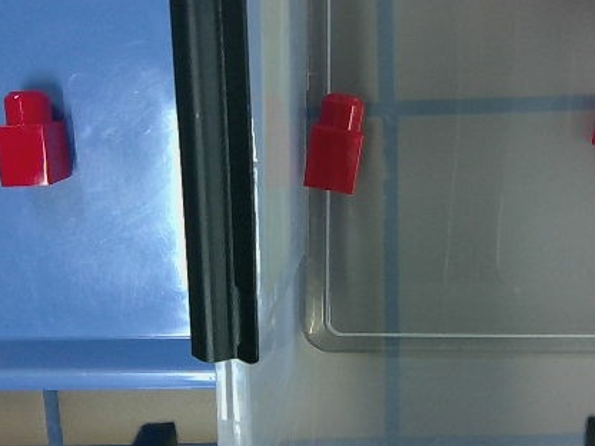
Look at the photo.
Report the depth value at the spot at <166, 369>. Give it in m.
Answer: about 0.44 m
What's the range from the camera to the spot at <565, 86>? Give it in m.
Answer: about 0.41 m
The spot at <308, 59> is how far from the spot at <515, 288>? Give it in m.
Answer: about 0.20 m
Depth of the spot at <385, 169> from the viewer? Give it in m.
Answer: about 0.42 m
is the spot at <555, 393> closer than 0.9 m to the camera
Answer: yes
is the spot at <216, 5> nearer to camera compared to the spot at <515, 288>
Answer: yes
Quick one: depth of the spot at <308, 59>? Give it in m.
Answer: about 0.41 m
